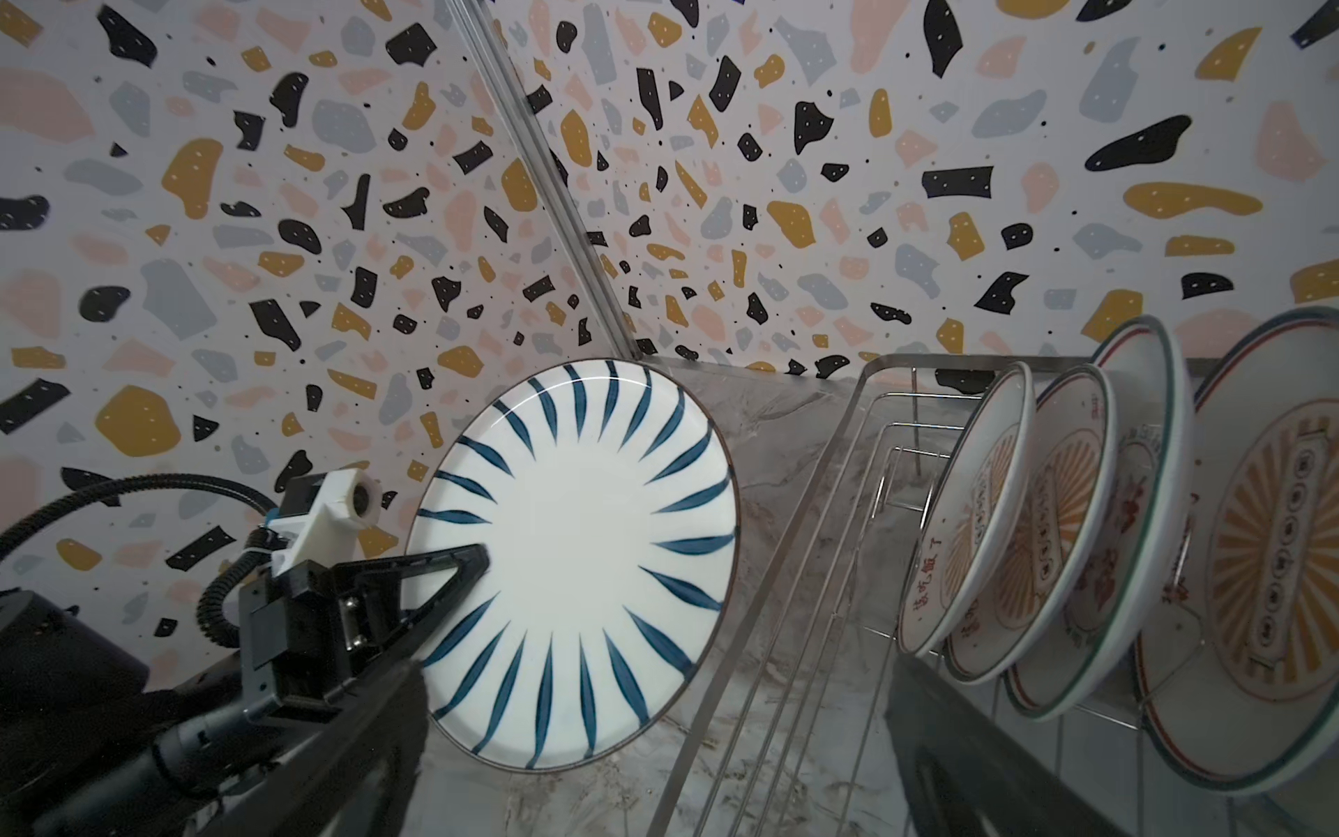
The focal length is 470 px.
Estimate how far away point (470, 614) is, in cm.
26.6
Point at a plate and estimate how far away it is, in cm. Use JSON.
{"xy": [588, 475], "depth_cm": 27.9}
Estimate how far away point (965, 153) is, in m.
0.384
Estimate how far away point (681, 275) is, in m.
0.670
